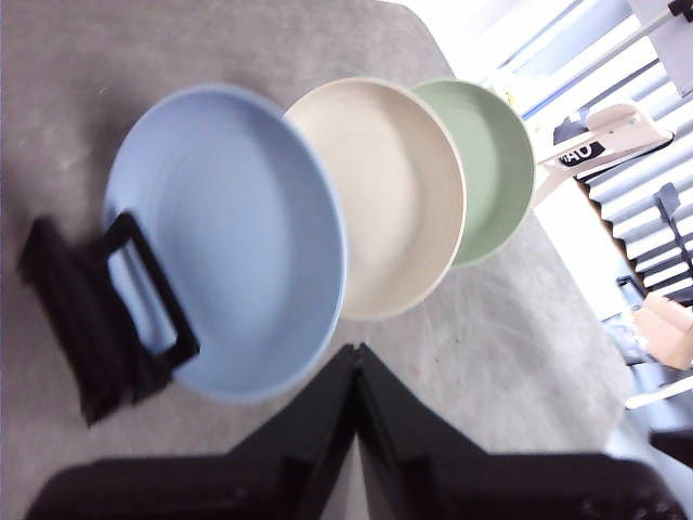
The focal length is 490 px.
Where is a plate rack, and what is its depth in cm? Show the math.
Pixel: (99, 319)
Endpoints: (52, 327), (165, 276)
Span in the image = √((165 - 52)² + (327 - 276)²) = 124 px
Real span ≈ 8.3 cm
Depth = focal length · real span / span in the image = 490 · 8.3 / 124 = 32.8 cm
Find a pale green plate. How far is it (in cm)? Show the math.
Pixel: (493, 163)
Endpoints: (463, 81), (502, 242)
Span in the image = √((502 - 463)² + (242 - 81)²) = 166 px
Real span ≈ 16.5 cm
Depth = focal length · real span / span in the image = 490 · 16.5 / 166 = 48.7 cm
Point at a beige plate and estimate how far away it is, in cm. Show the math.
Pixel: (406, 217)
Endpoints: (356, 78), (419, 301)
Span in the image = √((419 - 356)² + (301 - 78)²) = 232 px
Real span ≈ 18.8 cm
Depth = focal length · real span / span in the image = 490 · 18.8 / 232 = 39.7 cm
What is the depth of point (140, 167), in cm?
34.8
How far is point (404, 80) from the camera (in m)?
0.801
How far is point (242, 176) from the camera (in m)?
0.341
